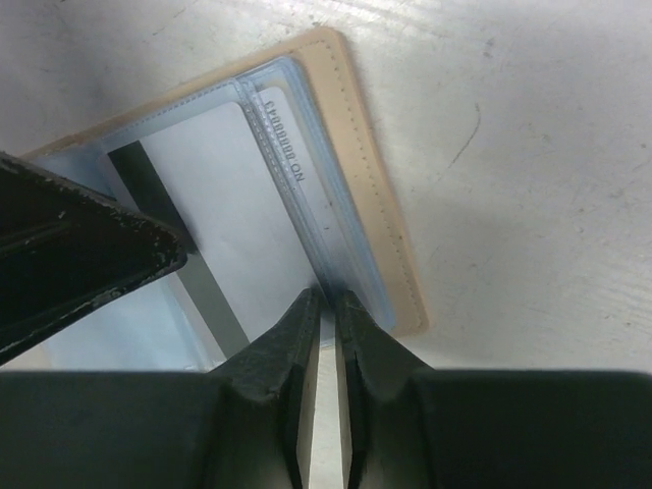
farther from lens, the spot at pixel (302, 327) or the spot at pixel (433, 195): The spot at pixel (433, 195).
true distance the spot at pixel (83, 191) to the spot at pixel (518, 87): 12.3 cm.
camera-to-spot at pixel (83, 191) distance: 12.0 cm.
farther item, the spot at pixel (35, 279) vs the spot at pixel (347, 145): The spot at pixel (347, 145).
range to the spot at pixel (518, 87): 12.3 cm.
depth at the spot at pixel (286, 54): 13.3 cm.
